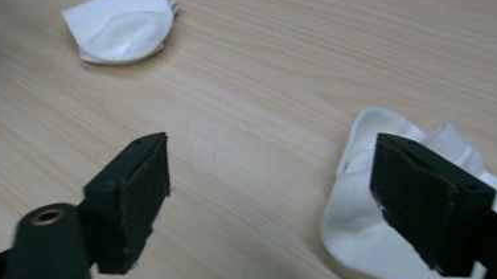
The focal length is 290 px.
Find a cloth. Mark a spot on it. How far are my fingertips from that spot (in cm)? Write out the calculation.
Where the fingertips would meet: pixel (266, 147), depth: about 11.2 cm
Cloth: pixel (119, 23), depth: about 22.6 cm
Forward = object depth - fingertip depth = 22.6 - 11.2 = 11.4 cm
Right of the fingertips: about -10.7 cm
Down from the fingertips: about -9.1 cm
Total distance = sqrt(forward^2 + right^2 + down^2) = sqrt(11.4^2 + (-10.7)^2 + (-9.1)^2) = 18.1 cm
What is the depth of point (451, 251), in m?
0.065
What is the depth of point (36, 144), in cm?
18.5
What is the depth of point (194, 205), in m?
0.163
